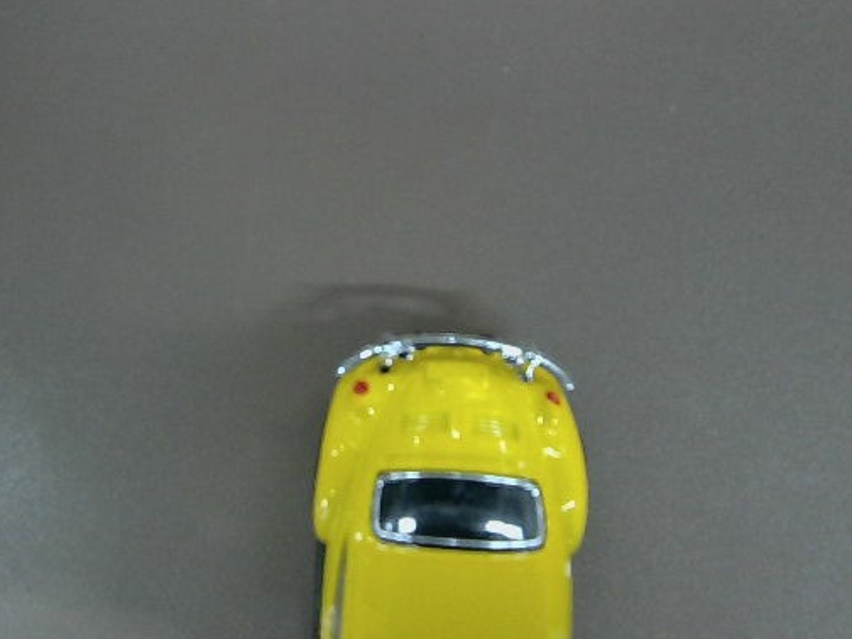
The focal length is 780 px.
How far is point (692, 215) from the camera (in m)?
0.174
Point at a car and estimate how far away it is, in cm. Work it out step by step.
Pixel: (450, 492)
Edges: (313, 505), (587, 505)
Span in the image = 587 − 313 = 274 px
True span ≈ 4.6 cm
Distance from the camera = focal length × true span ÷ span in the image = 780 × 4.6 ÷ 274 = 13.1 cm
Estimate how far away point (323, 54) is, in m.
0.174
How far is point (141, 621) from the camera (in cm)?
17.9
